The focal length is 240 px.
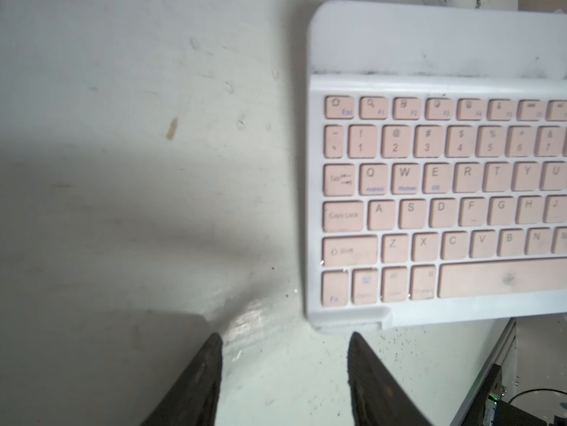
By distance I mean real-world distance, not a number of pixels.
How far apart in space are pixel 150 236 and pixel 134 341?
3.3cm

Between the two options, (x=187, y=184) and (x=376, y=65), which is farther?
(x=376, y=65)

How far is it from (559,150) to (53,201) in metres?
0.229

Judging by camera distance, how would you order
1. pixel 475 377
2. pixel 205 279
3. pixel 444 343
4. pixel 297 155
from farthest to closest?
1. pixel 475 377
2. pixel 444 343
3. pixel 297 155
4. pixel 205 279

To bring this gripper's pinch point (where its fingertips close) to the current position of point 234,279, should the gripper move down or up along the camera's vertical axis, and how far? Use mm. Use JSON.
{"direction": "up", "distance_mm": 22}

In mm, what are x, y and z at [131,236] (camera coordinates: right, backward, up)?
(-51, -79, -7)

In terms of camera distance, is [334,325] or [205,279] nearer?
[205,279]

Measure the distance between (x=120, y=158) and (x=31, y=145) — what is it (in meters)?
0.020

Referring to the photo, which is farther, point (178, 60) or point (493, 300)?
point (493, 300)

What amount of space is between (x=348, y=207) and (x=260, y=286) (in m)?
0.057

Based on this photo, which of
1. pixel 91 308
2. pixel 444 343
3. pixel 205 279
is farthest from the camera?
pixel 444 343

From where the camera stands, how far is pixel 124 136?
75mm

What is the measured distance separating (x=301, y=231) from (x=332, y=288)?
32 mm

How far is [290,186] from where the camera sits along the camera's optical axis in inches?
4.67

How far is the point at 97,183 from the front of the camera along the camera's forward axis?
72 millimetres

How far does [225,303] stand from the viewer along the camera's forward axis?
10.3 centimetres

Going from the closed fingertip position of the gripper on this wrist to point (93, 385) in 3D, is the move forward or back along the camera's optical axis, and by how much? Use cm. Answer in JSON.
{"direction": "back", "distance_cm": 2.2}

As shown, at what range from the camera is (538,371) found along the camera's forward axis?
52.8 centimetres

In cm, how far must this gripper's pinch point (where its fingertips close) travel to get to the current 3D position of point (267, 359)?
2.9

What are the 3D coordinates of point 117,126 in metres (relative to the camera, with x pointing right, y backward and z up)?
(-0.052, -0.074, 0.025)

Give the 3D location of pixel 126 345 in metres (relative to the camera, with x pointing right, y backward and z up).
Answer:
(-0.052, -0.080, -0.041)

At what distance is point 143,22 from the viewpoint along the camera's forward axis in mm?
76

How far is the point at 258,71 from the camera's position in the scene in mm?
104

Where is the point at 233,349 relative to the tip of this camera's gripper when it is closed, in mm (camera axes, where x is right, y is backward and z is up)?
(-22, -10, -7)

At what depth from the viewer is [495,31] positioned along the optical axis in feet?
0.386

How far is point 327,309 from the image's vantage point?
0.126 meters

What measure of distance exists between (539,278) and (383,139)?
0.127 metres
